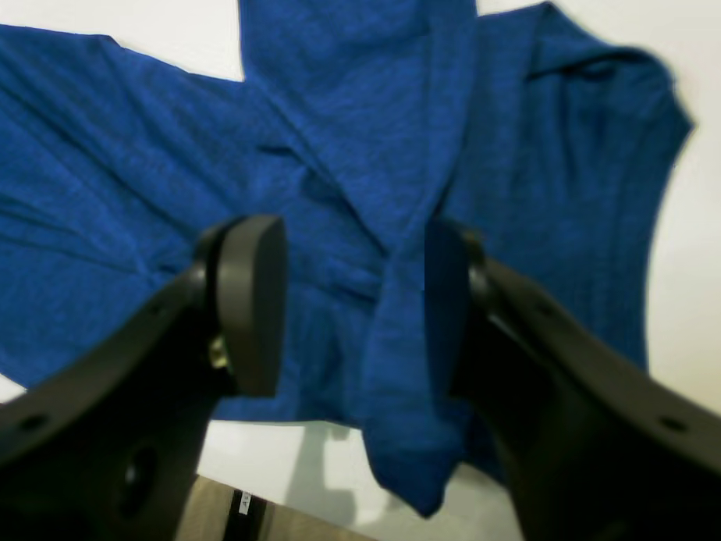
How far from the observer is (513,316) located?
0.250ft

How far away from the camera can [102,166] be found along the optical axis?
241 mm

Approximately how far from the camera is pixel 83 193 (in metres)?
0.239

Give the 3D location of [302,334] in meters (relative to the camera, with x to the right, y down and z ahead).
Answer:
(-0.028, 0.031, 0.207)

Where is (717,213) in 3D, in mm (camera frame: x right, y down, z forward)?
(156, -25, 180)

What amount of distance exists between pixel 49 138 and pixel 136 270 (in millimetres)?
98

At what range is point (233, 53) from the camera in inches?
9.49

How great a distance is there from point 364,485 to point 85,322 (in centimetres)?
16.8

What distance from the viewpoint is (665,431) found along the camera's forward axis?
0.049m

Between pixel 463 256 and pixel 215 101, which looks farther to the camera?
pixel 215 101

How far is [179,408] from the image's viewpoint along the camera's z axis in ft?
0.257

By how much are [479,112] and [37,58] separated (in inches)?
10.15

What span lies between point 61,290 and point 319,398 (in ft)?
0.507

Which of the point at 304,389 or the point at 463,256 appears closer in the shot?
the point at 463,256

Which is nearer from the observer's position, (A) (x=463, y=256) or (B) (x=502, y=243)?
(A) (x=463, y=256)

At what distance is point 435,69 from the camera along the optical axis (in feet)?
0.663

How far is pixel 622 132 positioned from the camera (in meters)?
0.189

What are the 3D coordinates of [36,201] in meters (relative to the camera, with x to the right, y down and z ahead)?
(-0.181, -0.039, 0.244)

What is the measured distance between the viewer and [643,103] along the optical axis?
18.8 centimetres

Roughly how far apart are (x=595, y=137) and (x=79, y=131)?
27.3cm

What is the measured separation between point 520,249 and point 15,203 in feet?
0.904
